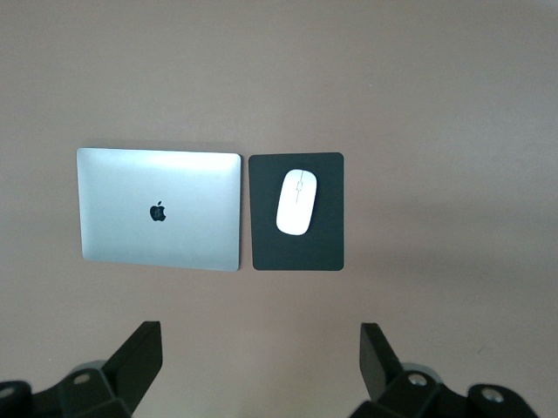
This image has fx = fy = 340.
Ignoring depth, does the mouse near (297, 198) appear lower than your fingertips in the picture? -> No.
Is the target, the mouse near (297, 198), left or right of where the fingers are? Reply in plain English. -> Relative to my fingers, the mouse near (297, 198) is on my right.
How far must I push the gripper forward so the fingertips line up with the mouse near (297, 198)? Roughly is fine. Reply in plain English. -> In the gripper's forward direction, the gap from the tips to the mouse near (297, 198) measures 0.41 metres.
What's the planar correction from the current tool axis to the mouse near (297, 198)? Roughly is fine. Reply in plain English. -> The alignment correction needed for the mouse near (297, 198) in the end effector's frame is 0.04 metres to the right and 0.05 metres up.
